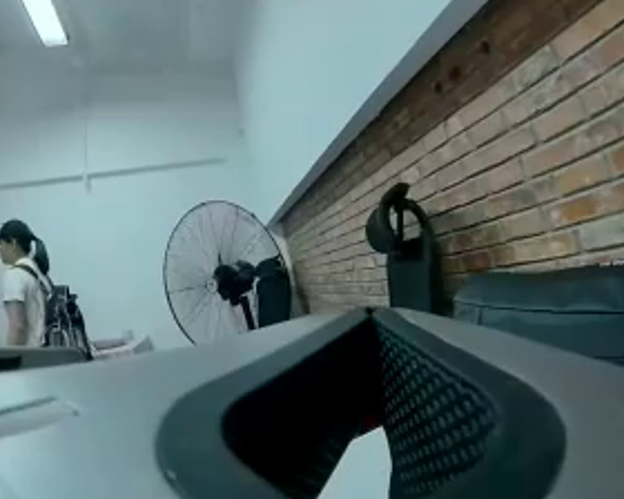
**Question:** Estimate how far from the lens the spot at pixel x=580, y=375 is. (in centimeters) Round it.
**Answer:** 6 cm

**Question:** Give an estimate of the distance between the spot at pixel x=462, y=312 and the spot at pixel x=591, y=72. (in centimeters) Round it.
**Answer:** 46 cm

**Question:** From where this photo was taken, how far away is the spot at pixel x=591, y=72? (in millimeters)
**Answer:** 387 mm

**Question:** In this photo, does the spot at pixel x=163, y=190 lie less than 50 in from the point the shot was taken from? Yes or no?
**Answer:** no

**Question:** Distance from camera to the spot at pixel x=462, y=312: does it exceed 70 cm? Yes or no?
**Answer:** no

